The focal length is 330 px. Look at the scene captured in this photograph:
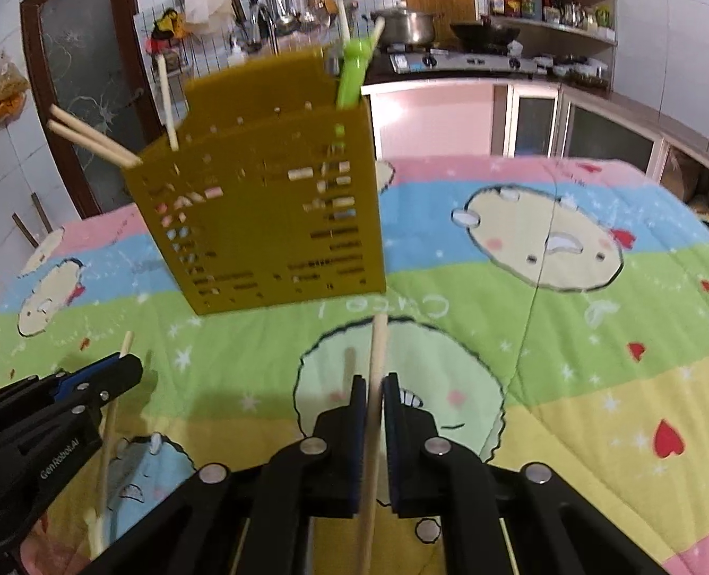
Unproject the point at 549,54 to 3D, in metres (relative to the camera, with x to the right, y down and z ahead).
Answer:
(1.154, -1.446, 1.342)

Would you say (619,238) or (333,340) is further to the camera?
(619,238)

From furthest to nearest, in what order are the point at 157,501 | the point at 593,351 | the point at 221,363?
the point at 221,363
the point at 593,351
the point at 157,501

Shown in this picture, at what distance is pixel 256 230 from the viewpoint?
19.3 centimetres

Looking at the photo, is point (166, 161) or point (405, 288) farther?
point (405, 288)

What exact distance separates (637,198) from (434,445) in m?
0.390

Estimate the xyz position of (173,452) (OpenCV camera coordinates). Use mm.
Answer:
(-109, 97, 155)

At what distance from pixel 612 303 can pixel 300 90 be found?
0.884 ft

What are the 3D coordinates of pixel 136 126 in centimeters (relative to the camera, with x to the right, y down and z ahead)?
(-103.9, -76.2, 115.5)

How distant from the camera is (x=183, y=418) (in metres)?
0.172

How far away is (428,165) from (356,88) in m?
0.182

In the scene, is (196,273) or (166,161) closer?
(166,161)

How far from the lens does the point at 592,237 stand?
230 mm

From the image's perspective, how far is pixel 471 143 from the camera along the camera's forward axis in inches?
47.84

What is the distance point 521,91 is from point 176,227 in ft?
4.557

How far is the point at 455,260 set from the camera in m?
0.238

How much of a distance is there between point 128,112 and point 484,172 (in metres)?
1.588

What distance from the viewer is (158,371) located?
20.0cm

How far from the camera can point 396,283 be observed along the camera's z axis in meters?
0.231

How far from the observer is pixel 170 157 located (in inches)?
6.05

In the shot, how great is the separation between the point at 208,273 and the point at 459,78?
45.06 inches

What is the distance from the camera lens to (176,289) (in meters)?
0.258

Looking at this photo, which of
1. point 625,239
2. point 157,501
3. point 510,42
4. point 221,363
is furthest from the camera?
point 510,42
